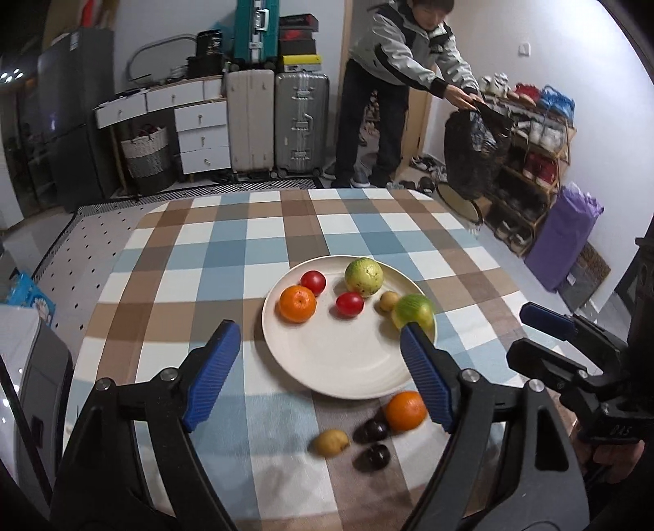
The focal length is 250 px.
How far does the large yellow-green fruit at pixel (363, 276) sit from the surface at (514, 252)? I need it in millimetres.
1608 millimetres
Tell me the distance from the camera to the small yellow fruit at pixel (330, 442). I need it in millimetres.
183 millimetres
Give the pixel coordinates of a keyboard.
I can't spot any keyboard.
Quick one: the surface at (432, 105) or the small brown fruit at pixel (389, 301), which is farther out from the camera?
the surface at (432, 105)
Estimate how far from the lens the blurred green fruit at pixel (414, 311) is. I need it in millimetres.
277 millimetres
